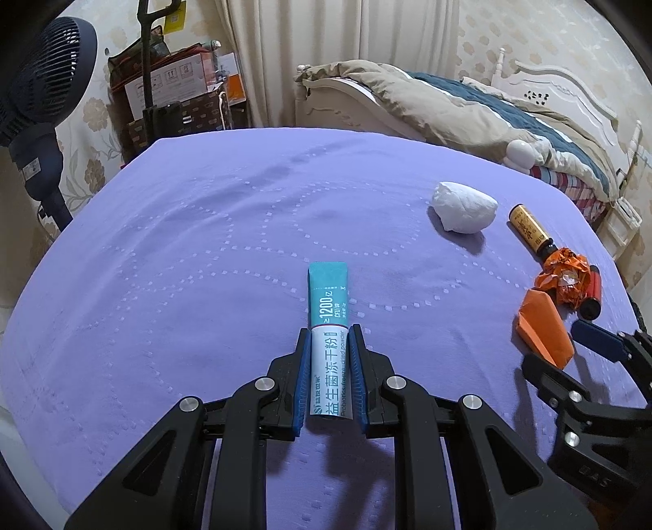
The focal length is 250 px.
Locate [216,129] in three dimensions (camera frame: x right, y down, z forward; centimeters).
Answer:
(-44.1, -56.4, 78.7)

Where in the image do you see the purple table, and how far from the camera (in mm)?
[203,244], 171 mm

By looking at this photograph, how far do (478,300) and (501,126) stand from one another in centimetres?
47.5

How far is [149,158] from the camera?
11.67 inches

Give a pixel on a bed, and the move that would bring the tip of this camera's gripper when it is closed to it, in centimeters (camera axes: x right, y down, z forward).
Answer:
[468,110], offset (33.0, -42.1, 29.5)

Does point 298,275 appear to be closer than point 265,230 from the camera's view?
Yes

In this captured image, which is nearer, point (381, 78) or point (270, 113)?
point (381, 78)

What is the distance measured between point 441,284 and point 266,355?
0.117m

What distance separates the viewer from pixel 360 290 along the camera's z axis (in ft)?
0.489

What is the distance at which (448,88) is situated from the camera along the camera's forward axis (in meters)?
0.718

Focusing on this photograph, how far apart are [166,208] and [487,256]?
293mm

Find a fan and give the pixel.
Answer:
(36, 90)

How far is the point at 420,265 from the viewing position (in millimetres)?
163

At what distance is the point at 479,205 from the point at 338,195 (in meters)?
0.120

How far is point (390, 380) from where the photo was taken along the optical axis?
7.6cm

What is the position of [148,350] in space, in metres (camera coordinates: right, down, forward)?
(-0.108, 0.045, 0.116)

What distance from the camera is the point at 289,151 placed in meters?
0.275

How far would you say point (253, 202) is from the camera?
0.204m

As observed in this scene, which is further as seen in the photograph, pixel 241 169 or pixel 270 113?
pixel 270 113

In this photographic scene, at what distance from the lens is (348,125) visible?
0.904 meters
